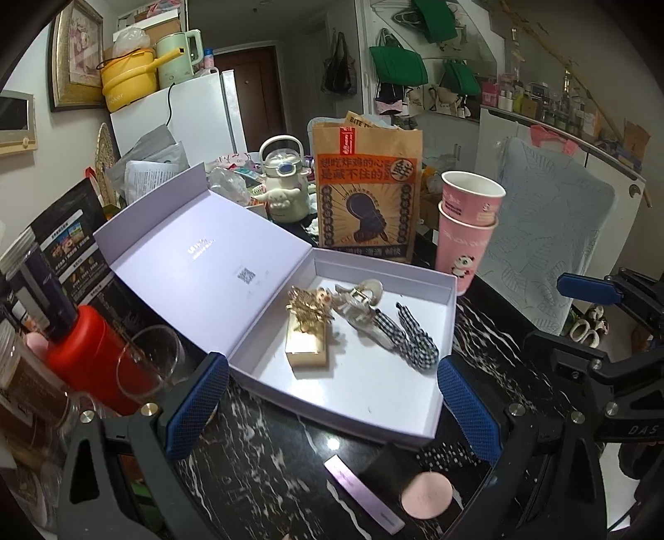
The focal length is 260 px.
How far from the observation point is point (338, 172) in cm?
32.0

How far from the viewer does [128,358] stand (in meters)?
0.202

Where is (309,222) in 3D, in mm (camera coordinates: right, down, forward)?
(-49, -132, 562)

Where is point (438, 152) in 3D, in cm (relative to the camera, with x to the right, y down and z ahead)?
(97.9, -116.9, 195.5)

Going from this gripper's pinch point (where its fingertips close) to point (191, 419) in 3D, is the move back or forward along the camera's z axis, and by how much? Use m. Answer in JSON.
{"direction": "back", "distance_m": 0.061}

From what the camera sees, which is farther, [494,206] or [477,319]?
[477,319]

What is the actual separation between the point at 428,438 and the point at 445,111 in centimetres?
253.3

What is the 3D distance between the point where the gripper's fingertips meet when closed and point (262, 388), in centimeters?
15.4

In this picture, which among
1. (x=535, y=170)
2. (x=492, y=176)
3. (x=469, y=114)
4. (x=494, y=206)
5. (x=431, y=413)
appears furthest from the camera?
(x=469, y=114)

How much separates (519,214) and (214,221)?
33.99 inches

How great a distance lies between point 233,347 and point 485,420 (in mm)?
254

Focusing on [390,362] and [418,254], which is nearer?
[390,362]

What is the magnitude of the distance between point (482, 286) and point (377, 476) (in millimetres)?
337

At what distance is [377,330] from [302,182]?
354 mm

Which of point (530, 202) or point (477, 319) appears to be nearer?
point (477, 319)

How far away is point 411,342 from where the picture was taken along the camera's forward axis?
0.925 ft

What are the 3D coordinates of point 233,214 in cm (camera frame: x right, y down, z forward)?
(-15.6, -10.7, 37.5)

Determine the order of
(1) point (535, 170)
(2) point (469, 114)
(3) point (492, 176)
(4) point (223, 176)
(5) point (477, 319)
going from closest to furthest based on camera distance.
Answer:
(5) point (477, 319)
(4) point (223, 176)
(1) point (535, 170)
(3) point (492, 176)
(2) point (469, 114)

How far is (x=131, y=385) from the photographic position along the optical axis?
19.0cm

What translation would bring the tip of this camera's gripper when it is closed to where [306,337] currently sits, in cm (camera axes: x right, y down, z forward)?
(-2.8, 3.0, 15.6)

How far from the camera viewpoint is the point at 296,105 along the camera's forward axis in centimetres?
278.9

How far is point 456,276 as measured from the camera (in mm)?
335

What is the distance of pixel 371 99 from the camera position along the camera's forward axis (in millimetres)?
1553

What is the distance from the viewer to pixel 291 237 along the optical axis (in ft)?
1.264

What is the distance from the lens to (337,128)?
279 millimetres

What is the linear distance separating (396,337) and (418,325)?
0.036m

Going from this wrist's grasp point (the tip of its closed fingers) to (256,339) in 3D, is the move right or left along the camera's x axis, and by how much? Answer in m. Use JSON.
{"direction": "left", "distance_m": 0.089}
